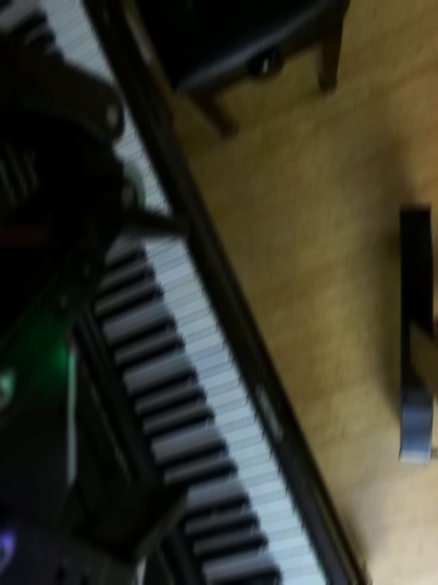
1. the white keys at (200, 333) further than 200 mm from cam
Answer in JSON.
{"value": true}
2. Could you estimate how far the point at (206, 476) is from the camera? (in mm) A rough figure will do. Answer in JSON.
{"value_mm": 558}
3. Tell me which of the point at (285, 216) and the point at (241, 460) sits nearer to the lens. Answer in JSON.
{"value": "point at (241, 460)"}
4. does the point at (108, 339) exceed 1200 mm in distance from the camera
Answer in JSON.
{"value": false}
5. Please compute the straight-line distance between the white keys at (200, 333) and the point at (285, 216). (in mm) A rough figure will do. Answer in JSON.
{"value_mm": 772}
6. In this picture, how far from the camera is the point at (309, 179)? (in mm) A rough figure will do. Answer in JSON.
{"value_mm": 1223}
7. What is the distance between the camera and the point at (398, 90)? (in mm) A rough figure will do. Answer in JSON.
{"value_mm": 1176}
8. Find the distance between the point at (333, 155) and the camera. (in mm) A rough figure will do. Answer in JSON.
{"value_mm": 1209}
